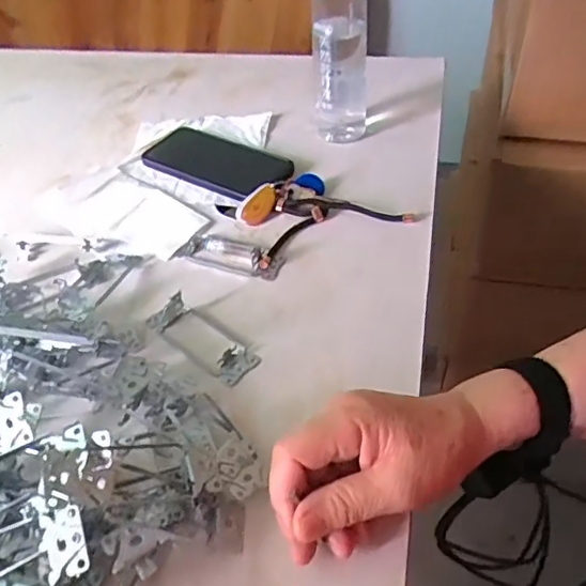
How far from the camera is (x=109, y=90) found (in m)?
0.80

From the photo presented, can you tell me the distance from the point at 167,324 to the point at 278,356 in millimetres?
102

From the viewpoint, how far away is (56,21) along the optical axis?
4.429 feet

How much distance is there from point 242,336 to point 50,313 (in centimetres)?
15.9

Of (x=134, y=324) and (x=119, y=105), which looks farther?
(x=119, y=105)

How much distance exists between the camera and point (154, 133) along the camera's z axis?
70.2 cm

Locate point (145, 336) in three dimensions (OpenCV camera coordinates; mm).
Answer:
(-121, 36, 492)

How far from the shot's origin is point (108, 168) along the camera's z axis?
2.100ft

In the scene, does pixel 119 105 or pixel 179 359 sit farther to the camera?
pixel 119 105

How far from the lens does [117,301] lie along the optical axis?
51.4cm

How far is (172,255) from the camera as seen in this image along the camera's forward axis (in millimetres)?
567

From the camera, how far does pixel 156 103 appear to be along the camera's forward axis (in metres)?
0.75

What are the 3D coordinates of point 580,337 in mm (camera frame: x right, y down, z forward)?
(188, 29, 391)

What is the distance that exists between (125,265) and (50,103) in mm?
360

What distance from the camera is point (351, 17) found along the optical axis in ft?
1.96

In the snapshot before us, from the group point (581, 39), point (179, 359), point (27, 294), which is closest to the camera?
point (179, 359)

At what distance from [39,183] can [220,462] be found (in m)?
0.43

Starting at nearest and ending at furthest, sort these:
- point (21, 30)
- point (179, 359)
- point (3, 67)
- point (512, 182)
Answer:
point (179, 359) → point (512, 182) → point (3, 67) → point (21, 30)

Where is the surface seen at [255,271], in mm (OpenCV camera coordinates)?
(-34, -20, 533)

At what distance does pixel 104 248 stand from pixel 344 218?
232 mm

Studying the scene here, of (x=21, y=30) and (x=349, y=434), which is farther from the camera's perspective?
(x=21, y=30)

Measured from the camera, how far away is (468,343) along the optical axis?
0.97 metres
